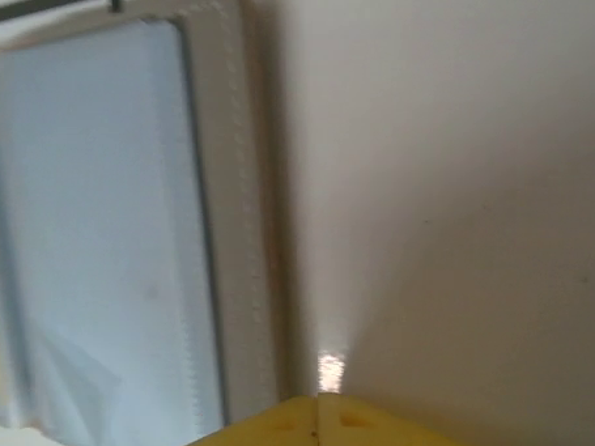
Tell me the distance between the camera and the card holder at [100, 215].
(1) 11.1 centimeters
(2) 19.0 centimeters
1

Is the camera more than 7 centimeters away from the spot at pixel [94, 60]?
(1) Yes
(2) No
1

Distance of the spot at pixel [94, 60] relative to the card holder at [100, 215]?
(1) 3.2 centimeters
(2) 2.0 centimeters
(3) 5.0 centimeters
1

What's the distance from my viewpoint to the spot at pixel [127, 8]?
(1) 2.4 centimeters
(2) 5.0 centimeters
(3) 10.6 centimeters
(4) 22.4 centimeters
3

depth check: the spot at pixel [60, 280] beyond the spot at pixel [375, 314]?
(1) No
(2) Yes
2

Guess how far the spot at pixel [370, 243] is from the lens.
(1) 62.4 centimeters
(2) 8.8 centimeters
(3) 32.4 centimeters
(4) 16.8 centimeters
2

